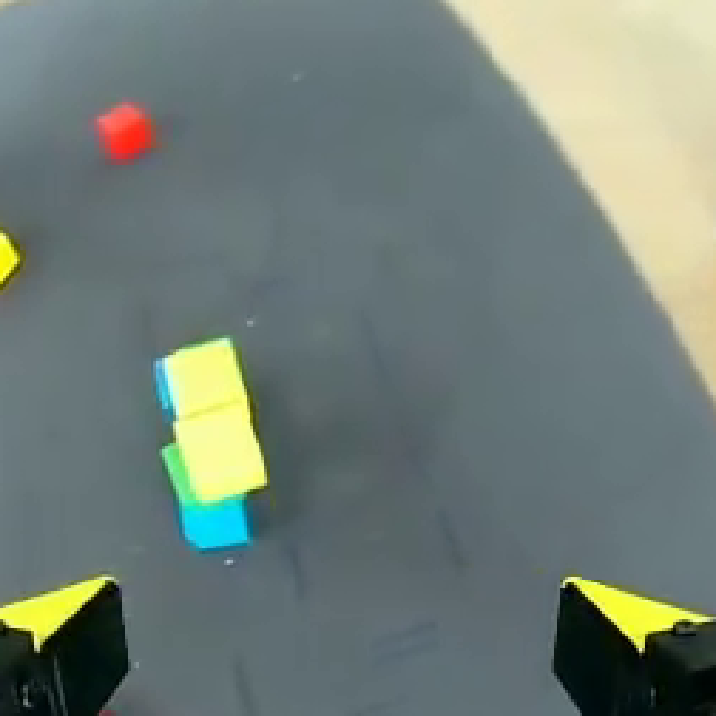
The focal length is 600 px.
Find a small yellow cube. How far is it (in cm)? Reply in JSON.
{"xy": [203, 370], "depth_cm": 25.9}
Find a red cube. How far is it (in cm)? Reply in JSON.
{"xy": [126, 129], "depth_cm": 41.6}
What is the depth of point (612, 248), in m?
0.423
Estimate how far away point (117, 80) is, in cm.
47.5
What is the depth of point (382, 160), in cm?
44.4
